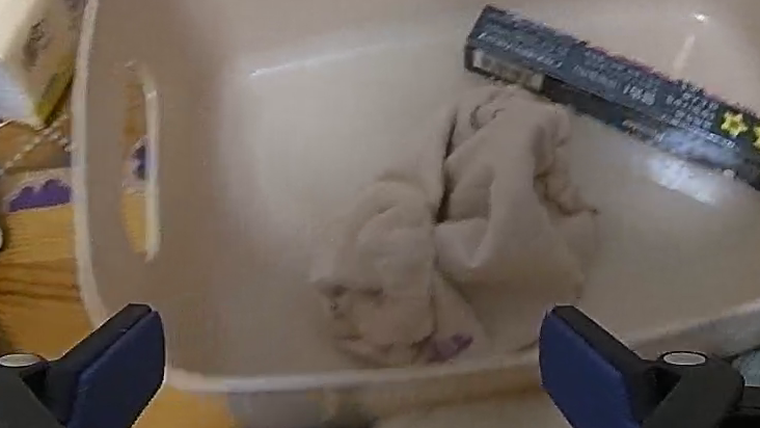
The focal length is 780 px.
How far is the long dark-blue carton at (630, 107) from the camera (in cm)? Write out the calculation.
Real span ≈ 3.2 cm
Edges: (620, 132), (647, 66)
Apparent span = √((647 − 620)² + (132 − 66)²) = 71 px
Depth = focal length × real span ÷ apparent span = 780 × 3.2 ÷ 71 = 35.2 cm
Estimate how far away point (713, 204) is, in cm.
32.6
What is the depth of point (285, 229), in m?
0.339
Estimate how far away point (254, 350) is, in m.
0.308
